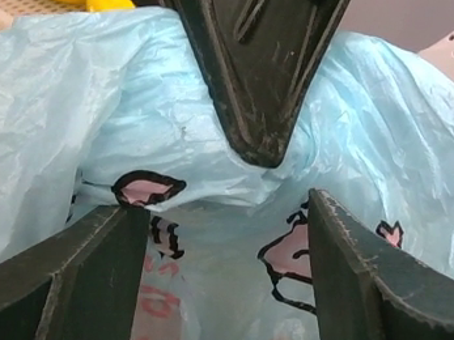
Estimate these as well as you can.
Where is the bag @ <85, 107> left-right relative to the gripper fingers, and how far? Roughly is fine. Left by 3 centimeters.
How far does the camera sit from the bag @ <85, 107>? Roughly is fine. Around 12 centimeters.
